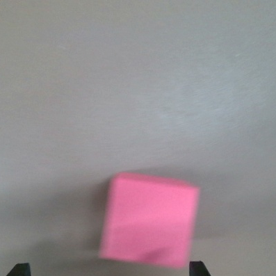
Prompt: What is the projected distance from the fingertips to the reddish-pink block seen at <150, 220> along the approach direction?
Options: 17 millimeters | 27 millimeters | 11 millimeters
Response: 27 millimeters

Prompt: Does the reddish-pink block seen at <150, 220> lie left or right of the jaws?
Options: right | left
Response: right

